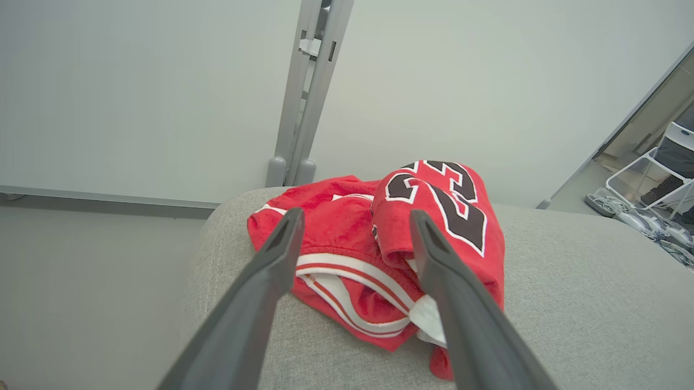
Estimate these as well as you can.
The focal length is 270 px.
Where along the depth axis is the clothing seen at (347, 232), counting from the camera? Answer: ~9.3 in
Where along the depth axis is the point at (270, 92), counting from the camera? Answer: ~22.1 in
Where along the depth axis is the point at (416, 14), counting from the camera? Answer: ~20.7 in
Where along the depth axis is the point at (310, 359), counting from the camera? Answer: ~8.5 in
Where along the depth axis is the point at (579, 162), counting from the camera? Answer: ~36.4 in
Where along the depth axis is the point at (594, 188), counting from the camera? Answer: ~92.5 in
